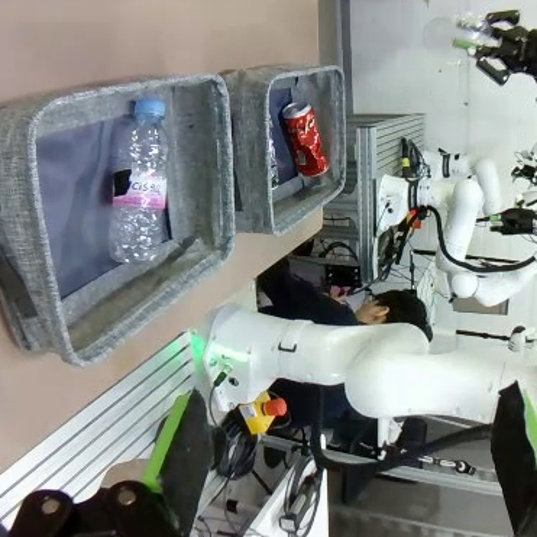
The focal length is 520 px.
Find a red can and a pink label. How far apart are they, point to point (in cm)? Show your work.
Red can: pixel (311, 162), depth ≈ 89.0 cm
Pink label: pixel (148, 188), depth ≈ 50.3 cm
Gap across the image ≈ 18.5 cm
Depth gap = 89.0 - 50.3 = 38.7 cm
Total distance = √(gap across the image² + depth gap²) = √(18.5² + 38.7²) = 42.9 cm
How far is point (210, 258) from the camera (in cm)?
60.4
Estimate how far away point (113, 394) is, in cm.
75.1
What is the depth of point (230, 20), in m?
0.68
